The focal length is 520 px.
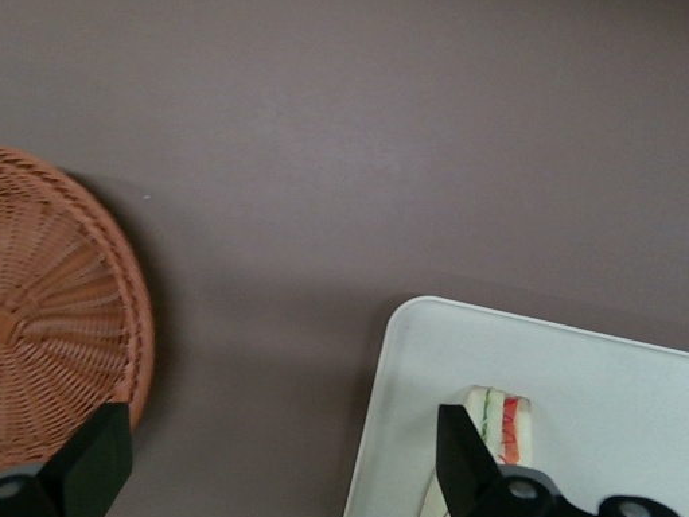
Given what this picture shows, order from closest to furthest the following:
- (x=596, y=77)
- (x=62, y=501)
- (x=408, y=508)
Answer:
(x=62, y=501), (x=596, y=77), (x=408, y=508)

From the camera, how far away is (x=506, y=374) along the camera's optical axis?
0.432 meters

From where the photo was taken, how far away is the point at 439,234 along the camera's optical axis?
1.397 ft

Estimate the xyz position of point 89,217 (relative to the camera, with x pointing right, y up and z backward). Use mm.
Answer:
(-187, 30, -374)

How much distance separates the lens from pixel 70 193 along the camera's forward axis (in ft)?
1.234

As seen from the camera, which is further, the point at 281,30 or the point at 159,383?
the point at 159,383

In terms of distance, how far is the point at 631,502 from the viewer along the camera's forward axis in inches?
3.92

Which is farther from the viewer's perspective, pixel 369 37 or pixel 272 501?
pixel 272 501

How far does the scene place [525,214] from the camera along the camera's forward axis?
1.384ft

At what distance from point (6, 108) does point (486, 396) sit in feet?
1.543

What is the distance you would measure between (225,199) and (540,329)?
10.92 inches

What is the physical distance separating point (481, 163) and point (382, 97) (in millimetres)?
95

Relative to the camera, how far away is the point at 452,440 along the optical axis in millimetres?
128

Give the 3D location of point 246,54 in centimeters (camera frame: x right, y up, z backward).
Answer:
(-8.0, 16.7, -41.9)

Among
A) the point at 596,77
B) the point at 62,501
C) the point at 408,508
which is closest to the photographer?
the point at 62,501

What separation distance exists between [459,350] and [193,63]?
0.322 m

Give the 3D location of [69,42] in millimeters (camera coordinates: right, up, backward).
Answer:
(-232, 182, -424)

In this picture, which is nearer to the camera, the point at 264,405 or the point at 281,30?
the point at 281,30

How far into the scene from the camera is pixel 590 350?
0.427 m

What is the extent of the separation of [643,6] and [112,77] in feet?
1.408

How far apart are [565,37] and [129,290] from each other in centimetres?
38.7

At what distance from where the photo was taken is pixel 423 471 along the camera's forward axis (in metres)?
0.441

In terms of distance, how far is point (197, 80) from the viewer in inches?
16.63
